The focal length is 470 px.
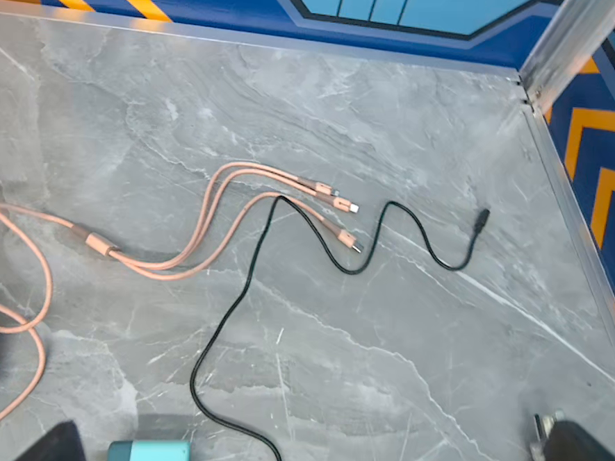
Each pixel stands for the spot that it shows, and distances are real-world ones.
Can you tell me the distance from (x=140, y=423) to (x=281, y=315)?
11.3 centimetres

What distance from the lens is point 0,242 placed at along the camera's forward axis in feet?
1.137

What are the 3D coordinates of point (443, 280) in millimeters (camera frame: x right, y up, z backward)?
(114, -37, -396)

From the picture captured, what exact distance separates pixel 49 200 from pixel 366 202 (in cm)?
25.9

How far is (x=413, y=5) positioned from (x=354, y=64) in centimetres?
9.4

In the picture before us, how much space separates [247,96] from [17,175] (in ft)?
0.677

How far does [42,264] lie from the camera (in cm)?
33.4

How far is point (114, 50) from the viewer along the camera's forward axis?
1.478ft

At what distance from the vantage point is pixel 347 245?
1.281 feet

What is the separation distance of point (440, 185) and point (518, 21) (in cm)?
23.9

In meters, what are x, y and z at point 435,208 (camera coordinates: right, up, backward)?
(0.118, 0.021, -0.430)

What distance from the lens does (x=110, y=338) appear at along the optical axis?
1.083 feet

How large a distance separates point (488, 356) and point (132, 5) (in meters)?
0.478

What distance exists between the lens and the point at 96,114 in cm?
41.2

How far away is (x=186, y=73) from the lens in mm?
453

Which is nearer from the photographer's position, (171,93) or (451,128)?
(171,93)

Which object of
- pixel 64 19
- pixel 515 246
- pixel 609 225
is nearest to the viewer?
pixel 515 246

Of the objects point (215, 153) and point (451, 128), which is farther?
point (451, 128)

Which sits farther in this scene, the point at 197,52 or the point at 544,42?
the point at 544,42

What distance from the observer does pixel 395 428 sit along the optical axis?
0.335 metres

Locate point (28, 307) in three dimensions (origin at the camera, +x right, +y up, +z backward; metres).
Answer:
(-0.191, -0.047, -0.330)

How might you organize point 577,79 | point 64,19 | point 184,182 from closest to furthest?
1. point 184,182
2. point 64,19
3. point 577,79

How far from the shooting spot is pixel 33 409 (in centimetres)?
30.3
